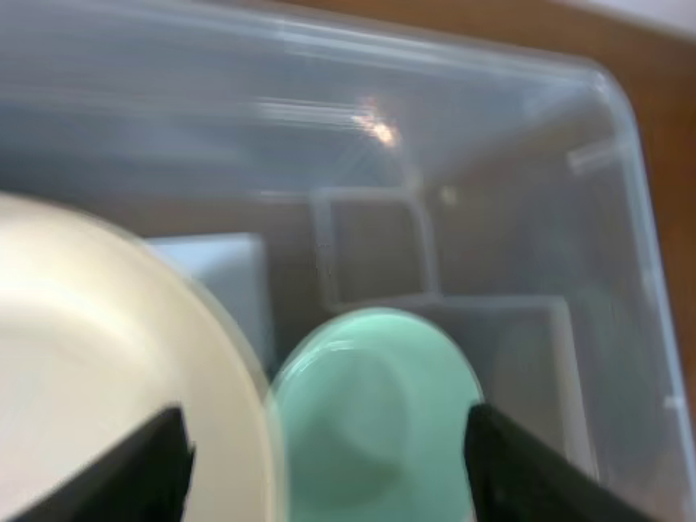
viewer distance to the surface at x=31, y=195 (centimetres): 21.9
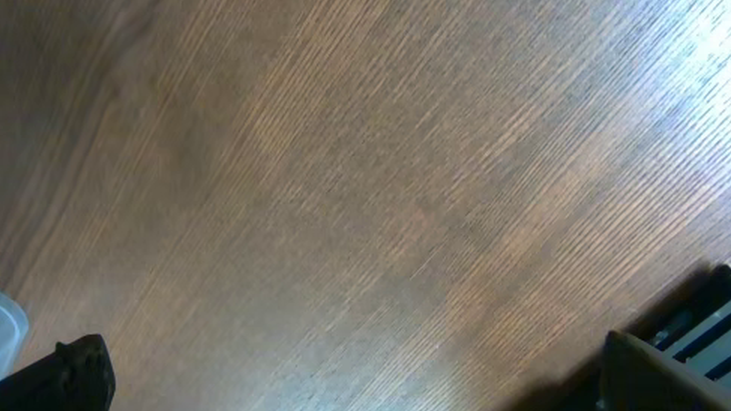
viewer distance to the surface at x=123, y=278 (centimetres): 31.8
